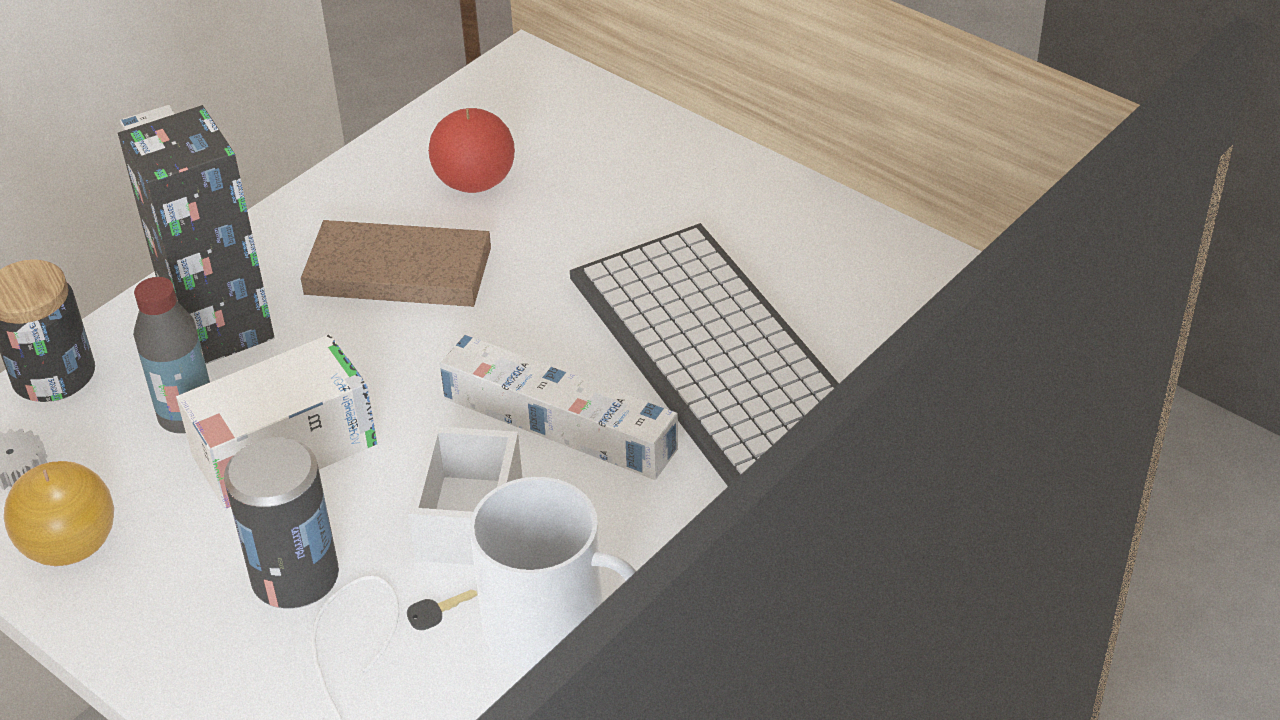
[INFO] range to the mug located at (x=534, y=541) (cm): 142
[INFO] the jar located at (x=42, y=332) depth (cm): 154
[INFO] the spot at pixel (x=786, y=712)/the spot at pixel (x=188, y=191) farther from lens: spot at pixel (x=188, y=191)
[INFO] closest to lens, the spot at pixel (x=591, y=271) or the spot at pixel (x=242, y=490): spot at pixel (x=242, y=490)
